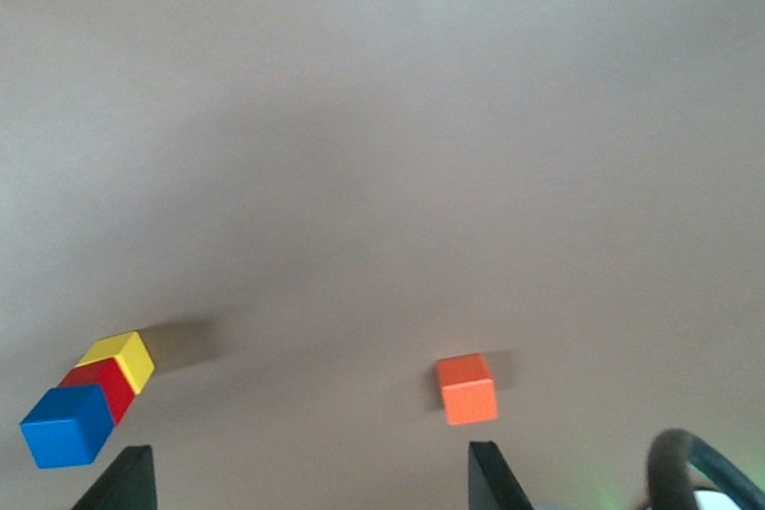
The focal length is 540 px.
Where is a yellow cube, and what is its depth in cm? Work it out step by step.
Location: (124, 348)
Edges: (95, 343), (152, 370)
Apparent span = sqrt((152 - 95)^2 + (370 - 343)^2) = 63 px
Actual span: about 6.5 cm
Distance from the camera = focal length * actual span / apparent span = 540 * 6.5 / 63 = 55.7 cm
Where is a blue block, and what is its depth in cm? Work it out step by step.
Location: (69, 426)
Edges: (64, 388), (70, 465)
Apparent span = sqrt((70 - 64)^2 + (465 - 388)^2) = 77 px
Actual span: about 6.6 cm
Distance from the camera = focal length * actual span / apparent span = 540 * 6.6 / 77 = 46.3 cm
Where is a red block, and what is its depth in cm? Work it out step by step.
Location: (102, 372)
Edges: (78, 366), (130, 403)
Apparent span = sqrt((130 - 78)^2 + (403 - 366)^2) = 64 px
Actual span: about 6.2 cm
Distance from the camera = focal length * actual span / apparent span = 540 * 6.2 / 64 = 52.3 cm
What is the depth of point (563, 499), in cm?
65.4
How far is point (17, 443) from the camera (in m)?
0.626
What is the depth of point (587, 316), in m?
0.558
